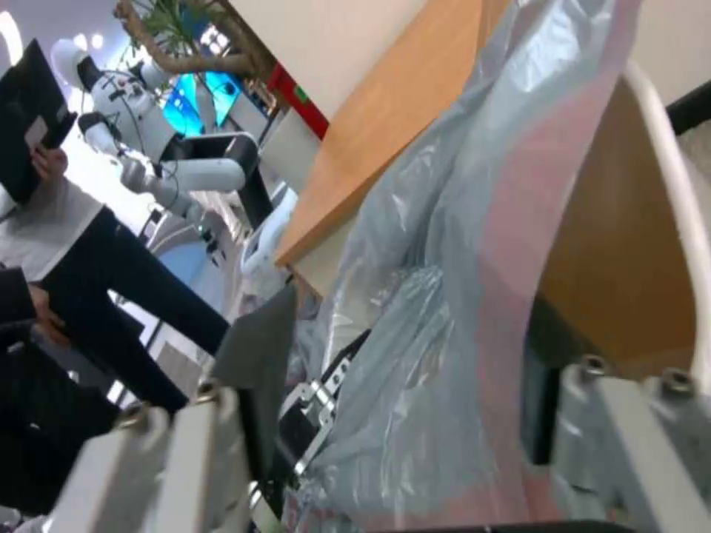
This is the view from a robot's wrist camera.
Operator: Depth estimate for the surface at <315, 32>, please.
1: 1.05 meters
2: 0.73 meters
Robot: 2
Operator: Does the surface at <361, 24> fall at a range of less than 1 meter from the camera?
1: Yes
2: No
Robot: 1
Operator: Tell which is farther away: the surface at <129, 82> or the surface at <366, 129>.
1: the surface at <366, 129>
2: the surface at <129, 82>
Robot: 2
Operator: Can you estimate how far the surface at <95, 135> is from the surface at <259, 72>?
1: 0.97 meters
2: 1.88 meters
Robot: 1
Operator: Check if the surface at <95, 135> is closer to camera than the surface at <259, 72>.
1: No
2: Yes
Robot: 1
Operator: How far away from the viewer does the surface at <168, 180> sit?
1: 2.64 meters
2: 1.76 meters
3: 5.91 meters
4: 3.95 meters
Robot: 2
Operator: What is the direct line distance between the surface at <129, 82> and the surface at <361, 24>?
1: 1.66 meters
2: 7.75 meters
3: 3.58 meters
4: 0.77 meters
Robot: 1
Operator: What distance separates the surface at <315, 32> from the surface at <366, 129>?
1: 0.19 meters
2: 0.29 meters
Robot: 2
